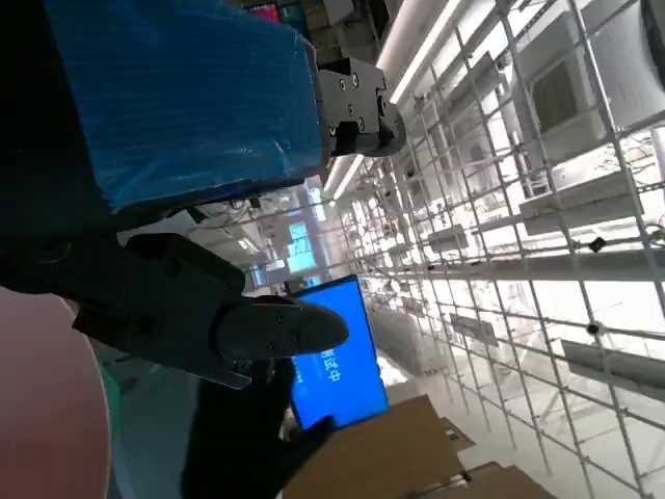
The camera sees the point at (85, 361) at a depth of thirty-three centimetres.
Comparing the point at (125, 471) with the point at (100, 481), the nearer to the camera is the point at (100, 481).
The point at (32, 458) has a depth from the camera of thirty centimetres.
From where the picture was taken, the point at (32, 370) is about thirty-one centimetres away.
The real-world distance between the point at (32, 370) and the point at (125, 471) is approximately ninety-seven centimetres.
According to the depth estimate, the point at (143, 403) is one hundred ten centimetres from the camera.
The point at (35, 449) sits thirty centimetres from the camera.
